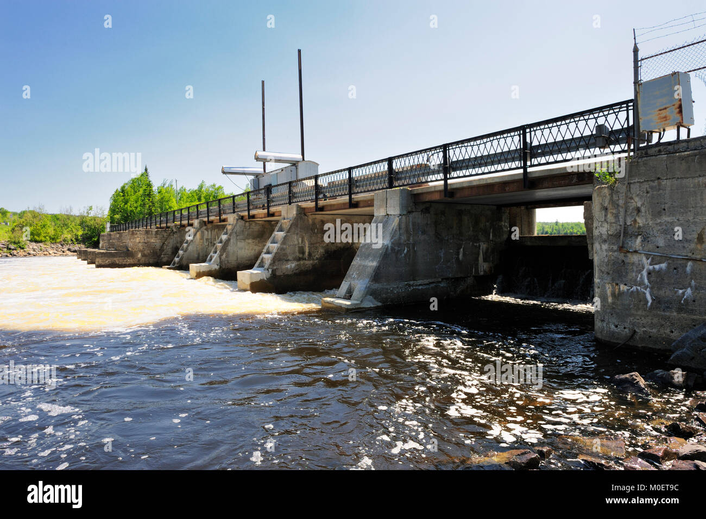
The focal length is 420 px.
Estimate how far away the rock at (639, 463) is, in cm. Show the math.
Edge pixels: (624, 468), (656, 469)
True span ≈ 32.0 cm
Span in pixels = √((656 − 624)² + (469 − 468)²) = 32 px
Depth = focal length × true span ÷ span in pixels = 420 × 32.0 ÷ 32 = 420.0 cm
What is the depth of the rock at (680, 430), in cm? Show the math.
Edge pixels: (666, 426), (698, 432)
True span ≈ 37.9 cm
Span in pixels = √((698 − 666)² + (432 − 426)²) = 33 px
Depth = focal length × true span ÷ span in pixels = 420 × 37.9 ÷ 33 = 482.4 cm
